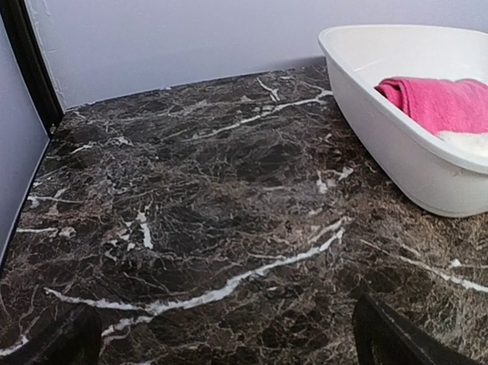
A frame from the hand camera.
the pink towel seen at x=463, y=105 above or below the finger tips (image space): Above
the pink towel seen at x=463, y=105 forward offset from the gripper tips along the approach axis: 14.6 cm
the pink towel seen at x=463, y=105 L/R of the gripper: Right
